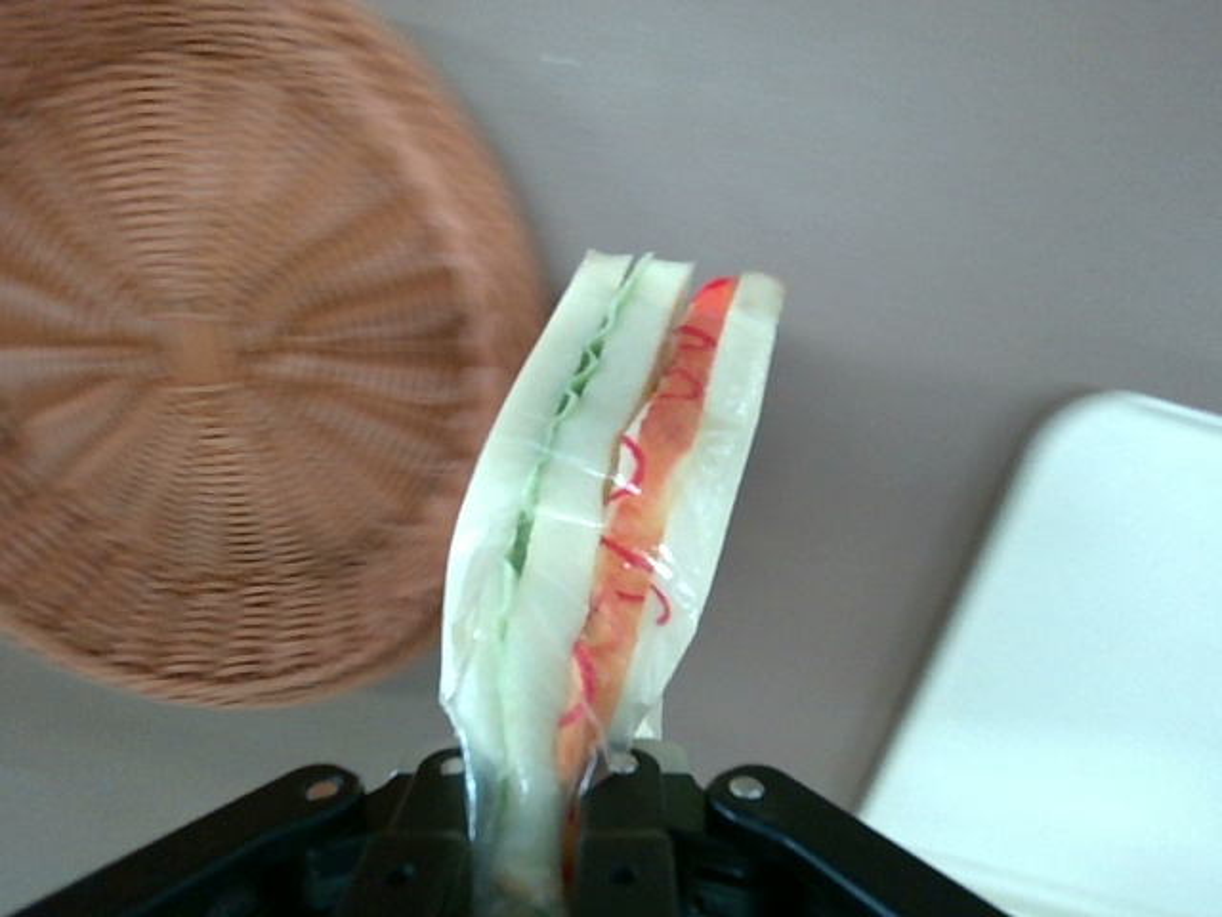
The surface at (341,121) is 1.6 cm above the table.
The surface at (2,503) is 2.6 cm above the table.
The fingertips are 17.1 cm off the table.
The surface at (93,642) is 4.7 cm above the table.
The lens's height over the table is 30.8 cm.
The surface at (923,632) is 0.0 cm above the table.
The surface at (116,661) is 5.0 cm above the table.
